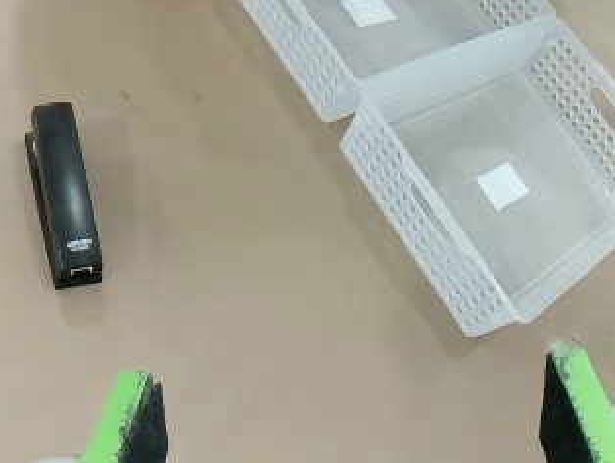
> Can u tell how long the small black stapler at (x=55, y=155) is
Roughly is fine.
12 cm
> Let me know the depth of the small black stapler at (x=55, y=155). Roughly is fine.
43 cm
